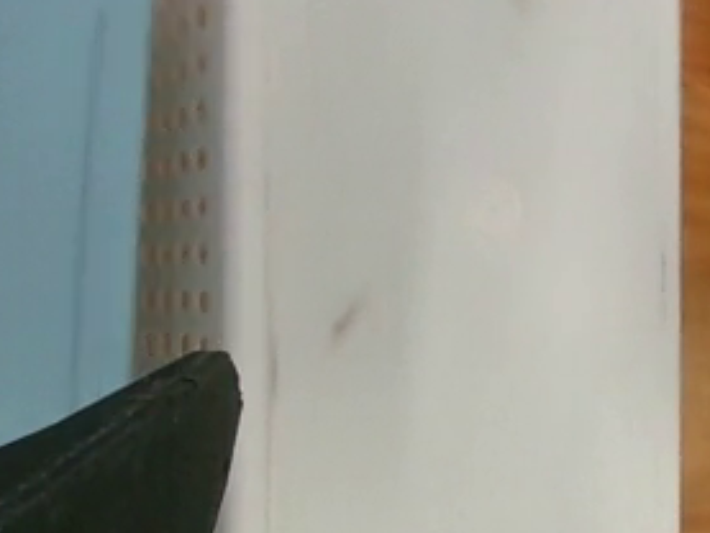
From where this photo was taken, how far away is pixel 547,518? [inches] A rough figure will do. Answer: Around 14 inches.
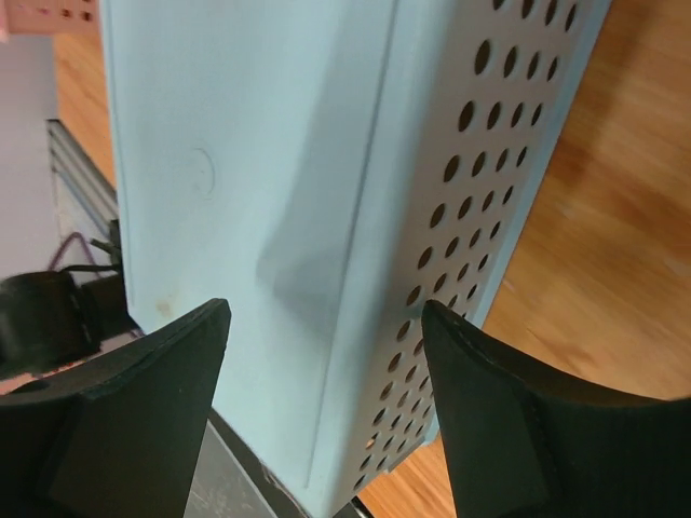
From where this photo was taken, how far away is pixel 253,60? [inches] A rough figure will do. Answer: Around 5 inches.
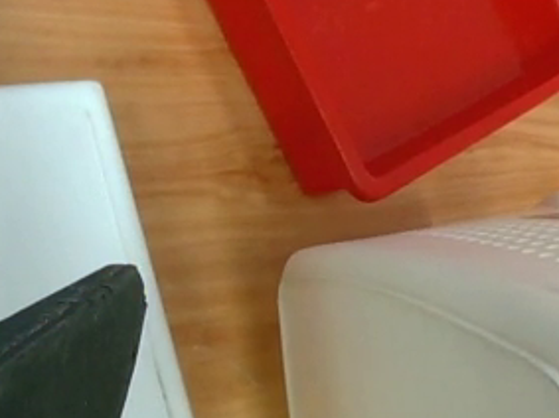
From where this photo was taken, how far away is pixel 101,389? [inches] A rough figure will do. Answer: Around 5 inches.
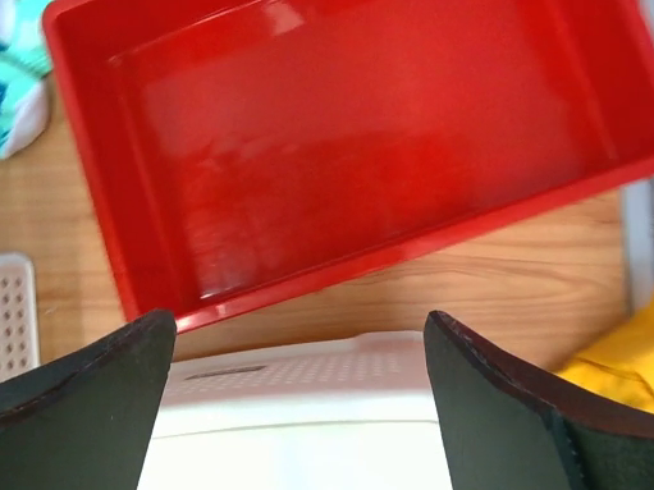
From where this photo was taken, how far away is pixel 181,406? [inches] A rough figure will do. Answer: Around 10 inches.
